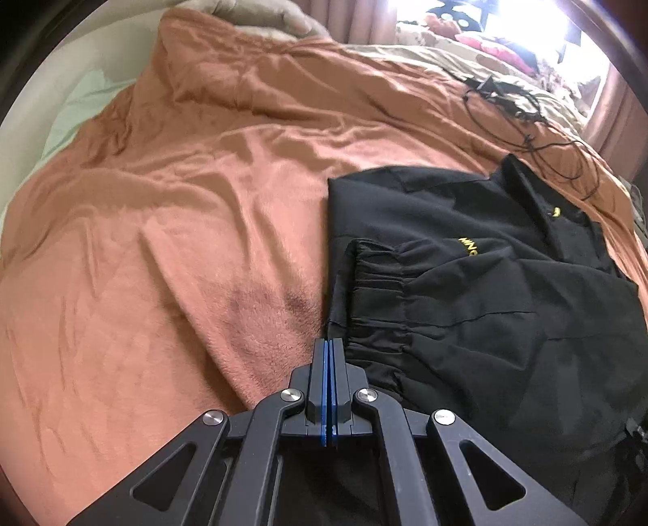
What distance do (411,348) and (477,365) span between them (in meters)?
0.042

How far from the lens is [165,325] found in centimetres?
14.8

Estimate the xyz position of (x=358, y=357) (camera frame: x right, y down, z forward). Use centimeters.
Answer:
(1.7, 4.2, 13.2)

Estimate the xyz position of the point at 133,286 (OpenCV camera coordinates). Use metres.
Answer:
(-0.161, 0.005, 0.163)

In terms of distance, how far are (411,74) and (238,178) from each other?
15.57 inches

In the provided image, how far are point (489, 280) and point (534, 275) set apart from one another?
0.182 feet

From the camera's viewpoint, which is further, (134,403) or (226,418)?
(134,403)

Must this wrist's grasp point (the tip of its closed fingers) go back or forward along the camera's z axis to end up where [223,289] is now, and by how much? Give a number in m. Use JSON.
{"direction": "forward", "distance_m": 0.036}

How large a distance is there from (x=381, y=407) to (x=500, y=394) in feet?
0.300

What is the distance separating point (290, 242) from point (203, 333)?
0.308 ft

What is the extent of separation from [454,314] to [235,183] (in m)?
0.224

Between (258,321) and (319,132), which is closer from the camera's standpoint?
(258,321)

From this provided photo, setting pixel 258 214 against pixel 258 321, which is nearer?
pixel 258 321

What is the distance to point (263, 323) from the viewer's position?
0.509 ft

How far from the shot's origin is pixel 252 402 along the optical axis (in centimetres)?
12.3

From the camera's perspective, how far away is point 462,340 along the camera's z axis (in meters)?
0.129

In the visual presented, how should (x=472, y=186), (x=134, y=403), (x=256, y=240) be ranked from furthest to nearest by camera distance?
(x=472, y=186) → (x=256, y=240) → (x=134, y=403)

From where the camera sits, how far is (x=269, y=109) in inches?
11.84

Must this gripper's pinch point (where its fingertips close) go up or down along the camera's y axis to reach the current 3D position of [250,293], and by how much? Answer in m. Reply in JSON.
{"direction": "up", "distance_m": 0.026}

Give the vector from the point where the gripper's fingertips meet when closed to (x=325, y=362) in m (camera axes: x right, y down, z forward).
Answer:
(0.000, 0.000, -0.028)

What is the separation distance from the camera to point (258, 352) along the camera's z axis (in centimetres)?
14.4

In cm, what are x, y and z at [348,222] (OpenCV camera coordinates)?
(1.6, -4.4, 18.3)

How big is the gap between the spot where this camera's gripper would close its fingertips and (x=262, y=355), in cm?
4.2

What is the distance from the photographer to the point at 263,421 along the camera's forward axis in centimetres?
6.4

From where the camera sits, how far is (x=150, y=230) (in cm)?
19.3

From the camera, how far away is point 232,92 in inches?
11.72

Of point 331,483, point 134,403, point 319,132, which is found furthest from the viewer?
point 319,132
